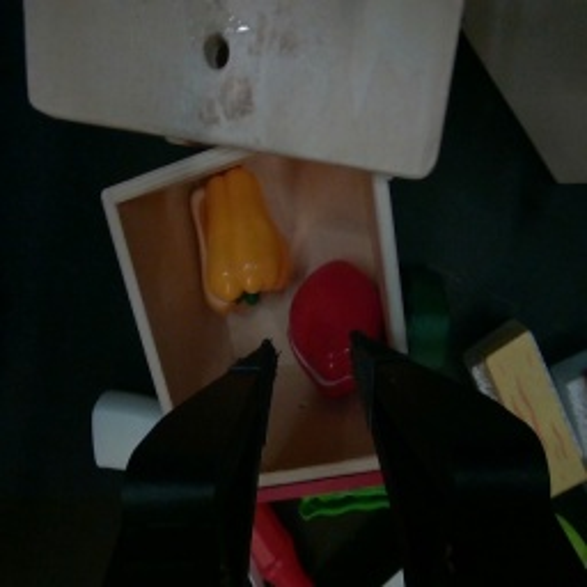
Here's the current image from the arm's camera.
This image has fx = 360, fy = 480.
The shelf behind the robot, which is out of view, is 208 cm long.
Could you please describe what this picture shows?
A black two-fingered gripper is over an open wooden box holding a yellow-orange toy pepper and a rounded red object, with other colourful items around it on a dark surface.
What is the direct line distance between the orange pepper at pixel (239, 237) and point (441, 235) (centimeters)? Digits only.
12.1
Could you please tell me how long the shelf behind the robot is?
The shelf behind the robot is 208 cm long.
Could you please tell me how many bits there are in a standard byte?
Eight bits
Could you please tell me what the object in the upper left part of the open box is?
A yellow-orange toy bell pepper
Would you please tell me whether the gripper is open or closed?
The gripper is open, with a gap between its two fingers.
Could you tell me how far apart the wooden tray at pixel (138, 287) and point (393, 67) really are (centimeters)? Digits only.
12.2
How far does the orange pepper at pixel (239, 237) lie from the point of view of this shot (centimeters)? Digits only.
19.7
